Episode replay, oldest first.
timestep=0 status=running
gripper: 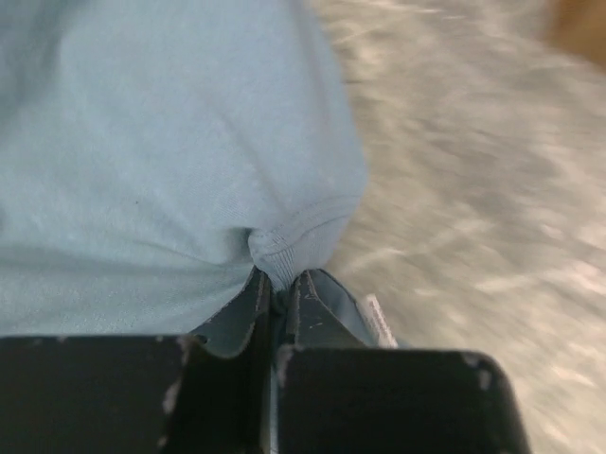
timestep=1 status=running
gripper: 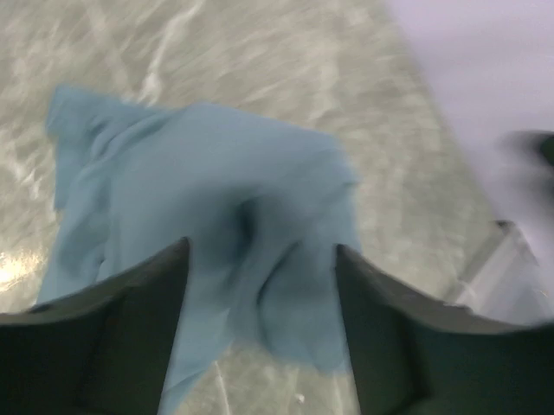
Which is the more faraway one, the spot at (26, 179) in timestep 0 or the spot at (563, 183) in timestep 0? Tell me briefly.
My answer is the spot at (563, 183) in timestep 0.

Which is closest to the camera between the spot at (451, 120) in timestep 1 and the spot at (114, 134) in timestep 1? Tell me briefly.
Pretty sure it's the spot at (114, 134) in timestep 1.

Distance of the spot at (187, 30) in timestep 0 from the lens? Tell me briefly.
Around 21.2cm.

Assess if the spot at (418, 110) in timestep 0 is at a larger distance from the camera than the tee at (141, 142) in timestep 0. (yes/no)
yes

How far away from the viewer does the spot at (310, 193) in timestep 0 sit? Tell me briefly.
Depth: 20.9cm.

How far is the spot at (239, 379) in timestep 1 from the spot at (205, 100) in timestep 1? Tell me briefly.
Just about 28.8cm.

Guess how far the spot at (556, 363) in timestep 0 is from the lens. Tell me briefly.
It's 26.3cm away.

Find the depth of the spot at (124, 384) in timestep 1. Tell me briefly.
That's 8.5cm.

